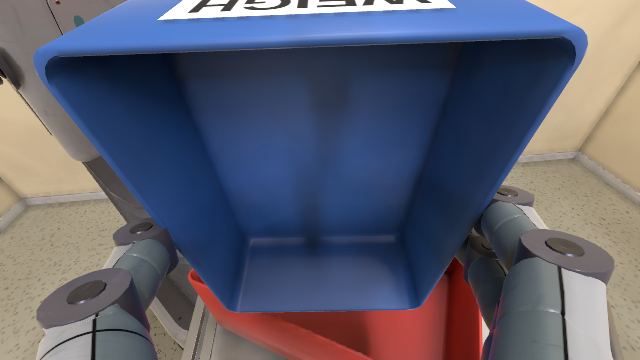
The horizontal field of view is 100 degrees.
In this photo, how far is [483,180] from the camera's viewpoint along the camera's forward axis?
9.3cm

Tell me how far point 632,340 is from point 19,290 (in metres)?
2.179

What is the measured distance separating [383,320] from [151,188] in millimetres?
286

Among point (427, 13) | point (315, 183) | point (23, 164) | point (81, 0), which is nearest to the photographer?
point (427, 13)

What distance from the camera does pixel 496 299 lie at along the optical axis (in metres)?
0.084

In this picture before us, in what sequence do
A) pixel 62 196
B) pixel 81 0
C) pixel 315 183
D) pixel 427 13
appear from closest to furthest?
pixel 427 13 → pixel 315 183 → pixel 81 0 → pixel 62 196

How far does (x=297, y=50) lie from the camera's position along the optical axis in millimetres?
107

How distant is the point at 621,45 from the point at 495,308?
1.788 metres

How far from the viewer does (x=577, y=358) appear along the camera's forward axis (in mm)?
42

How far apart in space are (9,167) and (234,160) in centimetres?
185.1

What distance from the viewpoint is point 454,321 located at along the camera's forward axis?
27.1cm

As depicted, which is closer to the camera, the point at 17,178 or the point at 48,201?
the point at 17,178

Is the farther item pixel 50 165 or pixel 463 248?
pixel 50 165

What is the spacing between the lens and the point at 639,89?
1247 millimetres

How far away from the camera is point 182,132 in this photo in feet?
0.385

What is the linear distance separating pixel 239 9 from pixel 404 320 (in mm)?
325

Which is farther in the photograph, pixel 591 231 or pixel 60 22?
pixel 591 231

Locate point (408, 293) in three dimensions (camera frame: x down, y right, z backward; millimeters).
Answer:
(72, 56, -173)

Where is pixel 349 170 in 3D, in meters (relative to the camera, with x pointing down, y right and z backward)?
(-0.005, 0.017, -0.154)

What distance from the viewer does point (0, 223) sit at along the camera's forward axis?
130.8cm

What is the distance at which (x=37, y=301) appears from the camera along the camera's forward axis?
1033 mm

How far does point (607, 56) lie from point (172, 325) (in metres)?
1.967

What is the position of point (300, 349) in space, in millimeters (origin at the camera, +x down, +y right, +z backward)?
(147, -17, -236)
